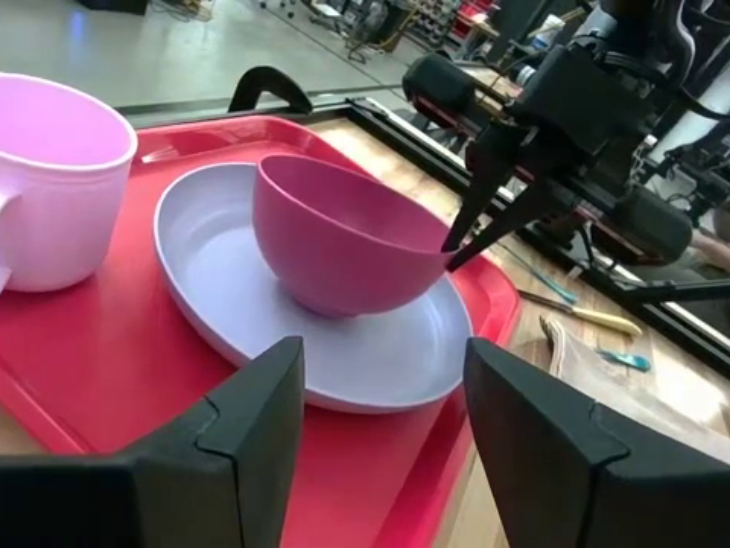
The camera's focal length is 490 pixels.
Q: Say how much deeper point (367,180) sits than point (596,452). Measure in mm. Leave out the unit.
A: 334
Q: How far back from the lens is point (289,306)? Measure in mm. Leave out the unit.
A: 365
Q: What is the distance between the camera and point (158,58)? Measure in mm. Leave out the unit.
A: 3049
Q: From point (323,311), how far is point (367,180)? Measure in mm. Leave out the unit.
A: 119
